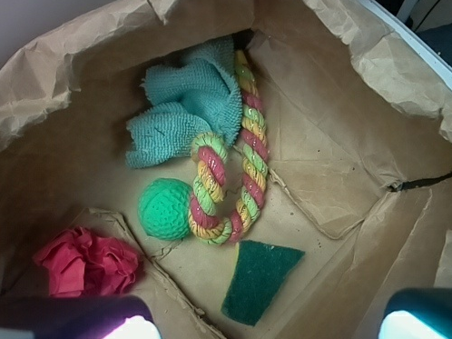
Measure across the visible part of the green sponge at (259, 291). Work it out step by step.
True size ≈ 5.4 cm
Opposite edges: (251, 324), (272, 245)
Apparent size = sqrt((272 - 251)^2 + (324 - 245)^2) = 82 px
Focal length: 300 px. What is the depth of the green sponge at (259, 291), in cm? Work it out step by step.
Distance = focal length * true size / apparent size = 300 * 5.4 / 82 = 19.8 cm
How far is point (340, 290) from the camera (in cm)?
21.3
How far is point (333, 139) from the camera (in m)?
0.240
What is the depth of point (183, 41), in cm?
16.4
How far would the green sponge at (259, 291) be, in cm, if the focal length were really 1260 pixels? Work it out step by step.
Distance = focal length * true size / apparent size = 1260 * 5.4 / 82 = 83.0 cm
